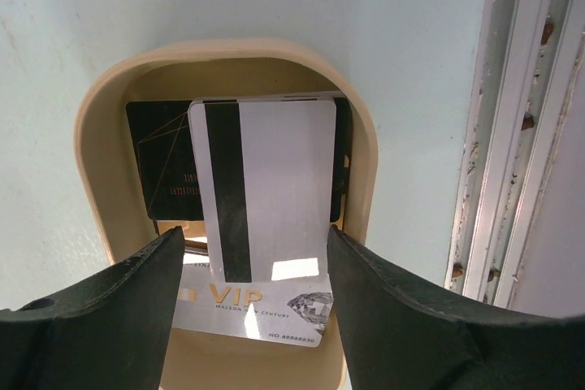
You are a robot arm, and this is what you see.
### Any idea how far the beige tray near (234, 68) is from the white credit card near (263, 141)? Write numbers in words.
three centimetres

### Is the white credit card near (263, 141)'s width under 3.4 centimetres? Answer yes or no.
no

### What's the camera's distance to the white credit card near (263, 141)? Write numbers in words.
thirteen centimetres

